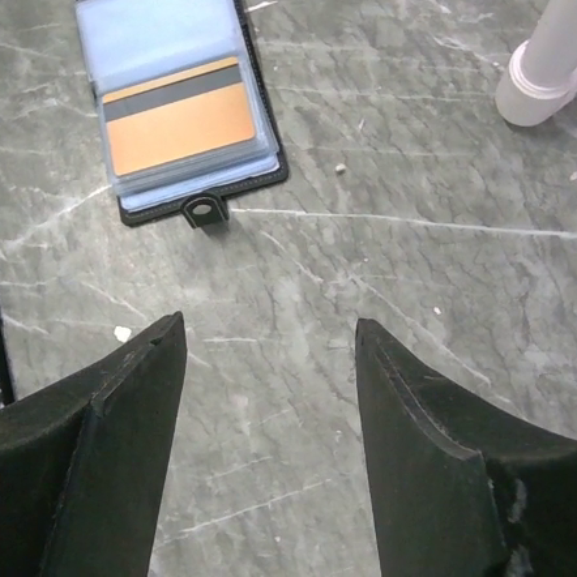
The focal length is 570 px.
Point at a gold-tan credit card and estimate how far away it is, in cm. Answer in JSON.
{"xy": [175, 116], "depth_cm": 33.1}
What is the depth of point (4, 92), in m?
0.37
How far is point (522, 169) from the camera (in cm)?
32.0
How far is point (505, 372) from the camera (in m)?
0.31
